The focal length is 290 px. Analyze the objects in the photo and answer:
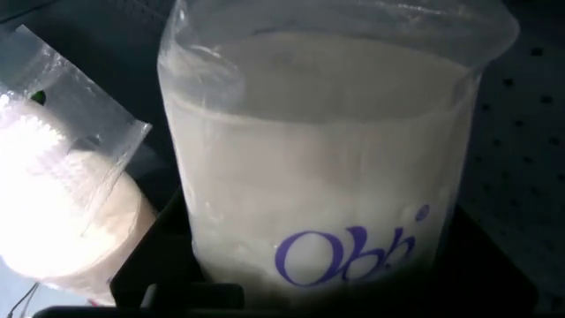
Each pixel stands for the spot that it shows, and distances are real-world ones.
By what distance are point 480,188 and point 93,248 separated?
0.325m

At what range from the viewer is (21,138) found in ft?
0.586

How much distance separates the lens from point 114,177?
16.7cm

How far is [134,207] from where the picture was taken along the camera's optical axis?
0.168 m

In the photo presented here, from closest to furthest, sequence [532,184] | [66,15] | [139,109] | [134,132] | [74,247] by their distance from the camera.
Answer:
[74,247] → [134,132] → [532,184] → [139,109] → [66,15]

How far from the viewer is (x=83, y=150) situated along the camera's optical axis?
17.8 centimetres

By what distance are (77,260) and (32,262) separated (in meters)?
0.026

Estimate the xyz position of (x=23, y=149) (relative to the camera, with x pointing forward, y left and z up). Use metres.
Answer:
(0.174, 0.152, 0.006)

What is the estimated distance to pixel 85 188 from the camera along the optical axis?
0.159 m

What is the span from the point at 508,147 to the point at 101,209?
0.306 meters

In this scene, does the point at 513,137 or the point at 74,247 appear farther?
the point at 513,137

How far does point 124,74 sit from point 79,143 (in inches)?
13.42

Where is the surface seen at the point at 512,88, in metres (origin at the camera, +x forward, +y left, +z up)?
(0.219, -0.177, 0.054)

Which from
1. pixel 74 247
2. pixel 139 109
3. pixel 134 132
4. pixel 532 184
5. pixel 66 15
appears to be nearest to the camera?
pixel 74 247

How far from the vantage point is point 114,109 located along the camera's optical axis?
0.198 meters

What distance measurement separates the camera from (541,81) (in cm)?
20.5

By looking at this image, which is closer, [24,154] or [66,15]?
[24,154]

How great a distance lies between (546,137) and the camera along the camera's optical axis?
0.223 metres

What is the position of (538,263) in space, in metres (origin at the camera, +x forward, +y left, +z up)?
(0.287, -0.258, -0.103)

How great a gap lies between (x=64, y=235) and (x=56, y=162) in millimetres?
51

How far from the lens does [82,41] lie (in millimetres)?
518

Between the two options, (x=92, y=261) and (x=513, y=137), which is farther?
(x=513, y=137)

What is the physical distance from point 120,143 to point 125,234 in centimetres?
5.7
